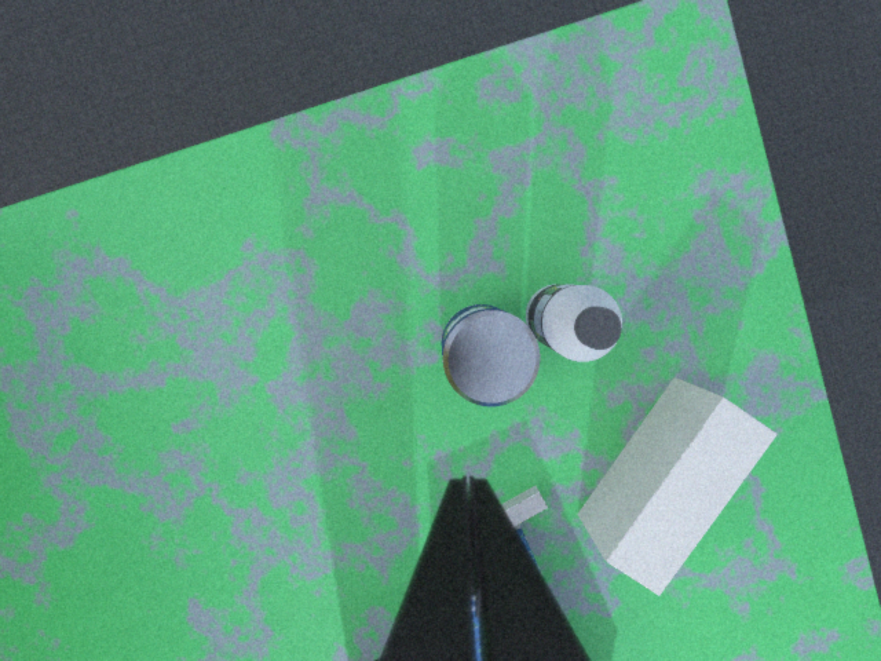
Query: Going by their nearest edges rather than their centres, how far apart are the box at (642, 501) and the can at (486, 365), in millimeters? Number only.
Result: 136
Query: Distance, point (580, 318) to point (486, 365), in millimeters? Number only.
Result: 78
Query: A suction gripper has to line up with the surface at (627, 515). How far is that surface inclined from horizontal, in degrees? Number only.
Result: 90
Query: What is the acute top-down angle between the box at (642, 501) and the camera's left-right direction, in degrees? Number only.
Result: 56
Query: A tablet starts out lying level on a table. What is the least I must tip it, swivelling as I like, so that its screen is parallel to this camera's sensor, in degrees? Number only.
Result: 5
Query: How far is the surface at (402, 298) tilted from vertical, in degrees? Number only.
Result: 90
